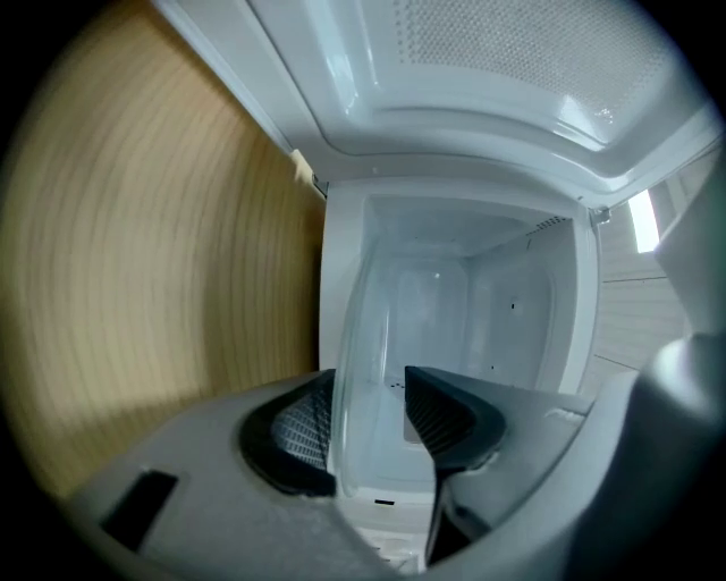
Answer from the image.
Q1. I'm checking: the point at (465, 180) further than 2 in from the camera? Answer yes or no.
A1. yes

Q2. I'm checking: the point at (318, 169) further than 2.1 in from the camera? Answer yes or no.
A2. yes

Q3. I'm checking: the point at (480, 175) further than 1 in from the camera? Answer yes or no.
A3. yes

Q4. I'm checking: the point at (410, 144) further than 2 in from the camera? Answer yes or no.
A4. yes

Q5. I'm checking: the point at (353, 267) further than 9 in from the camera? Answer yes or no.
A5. no

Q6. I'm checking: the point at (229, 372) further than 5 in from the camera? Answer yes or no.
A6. no

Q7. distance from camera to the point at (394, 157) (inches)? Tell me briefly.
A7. The depth of the point at (394, 157) is 3.1 in.

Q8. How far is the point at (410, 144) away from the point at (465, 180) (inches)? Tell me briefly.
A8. The straight-line distance between the point at (410, 144) and the point at (465, 180) is 1.7 in.

